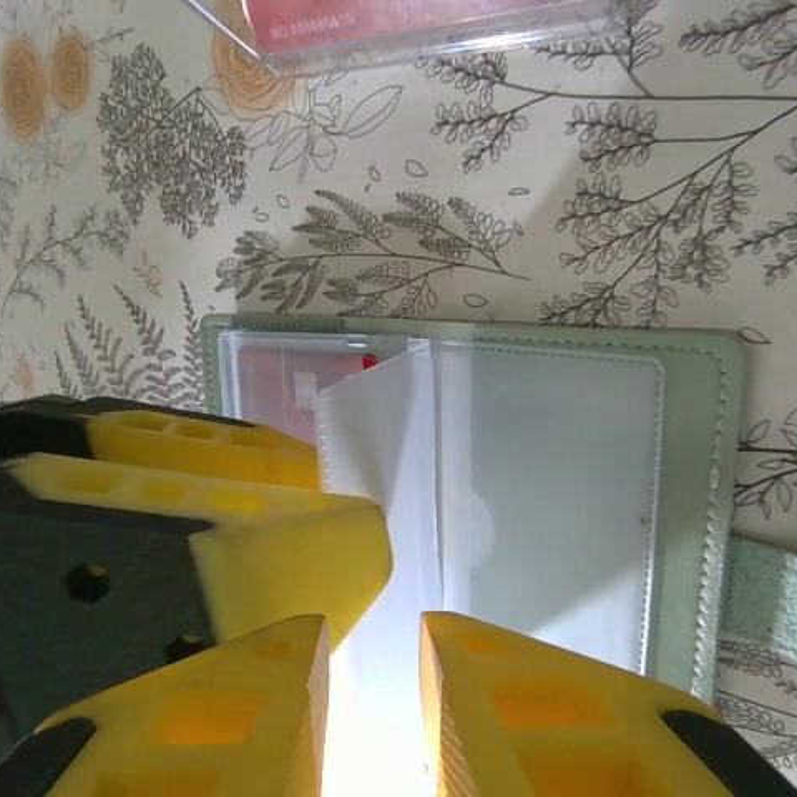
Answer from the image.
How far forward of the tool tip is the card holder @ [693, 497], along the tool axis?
about 39 millimetres
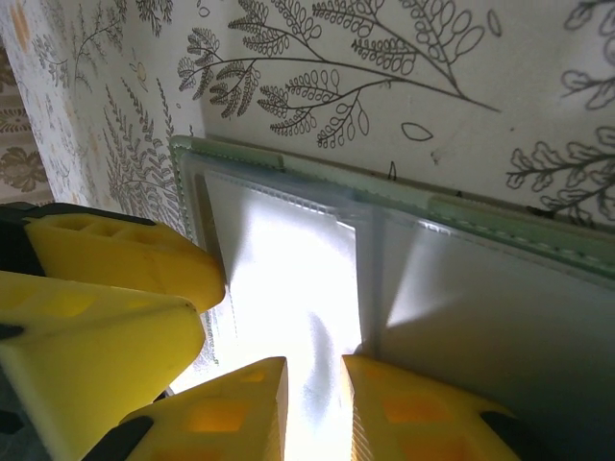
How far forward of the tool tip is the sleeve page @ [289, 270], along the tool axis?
about 25 millimetres
